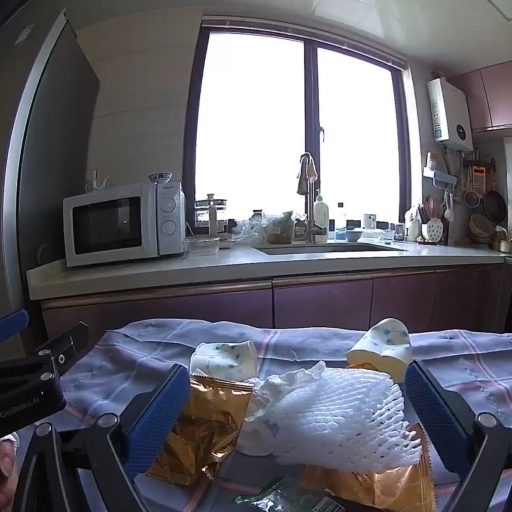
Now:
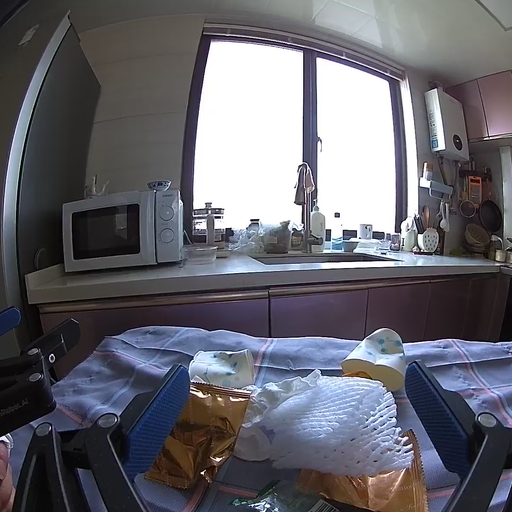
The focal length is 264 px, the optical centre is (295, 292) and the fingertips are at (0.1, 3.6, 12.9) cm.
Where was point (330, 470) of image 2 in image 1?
[335, 467]
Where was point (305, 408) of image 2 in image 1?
[310, 402]
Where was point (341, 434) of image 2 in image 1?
[347, 429]
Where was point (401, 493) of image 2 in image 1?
[408, 489]
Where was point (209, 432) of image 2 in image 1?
[211, 427]
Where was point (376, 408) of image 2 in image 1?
[383, 401]
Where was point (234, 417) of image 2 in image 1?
[237, 411]
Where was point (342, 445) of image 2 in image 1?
[348, 440]
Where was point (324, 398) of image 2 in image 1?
[329, 391]
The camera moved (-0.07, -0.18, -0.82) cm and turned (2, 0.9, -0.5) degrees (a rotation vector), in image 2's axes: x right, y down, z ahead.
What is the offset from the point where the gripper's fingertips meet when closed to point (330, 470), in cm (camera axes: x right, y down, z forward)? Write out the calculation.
Same point in image 1: (335, 467)
Lens distortion: too large to triangulate
Depth by eye ~ 15.6 cm
Right of the camera ~ 2.5 cm
Down from the camera ~ 12.7 cm
From the fingertips = (right, down, depth) - fingertips = (2.5, 12.7, 15.6) - (0.1, 3.6, 12.9) = (2.4, 9.1, 2.7) cm
Is that point where the fingertips would close? no
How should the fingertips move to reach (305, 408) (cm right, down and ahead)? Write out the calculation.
Same point in image 1: (310, 402)
Lens distortion: small
With the camera's turn undone = (310, 402) rotated by (-2, -0.9, 0.5) degrees = (305, 413)
Shift in y = 413 - 408 = 5 px, too small to triangulate
Depth by eye ~ 19.6 cm
Right of the camera ~ 0.8 cm
Down from the camera ~ 9.2 cm
From the fingertips = (right, down, depth) - fingertips = (0.8, 9.2, 19.6) - (0.1, 3.6, 12.9) = (0.7, 5.6, 6.7) cm
Is that point where the fingertips would close? no
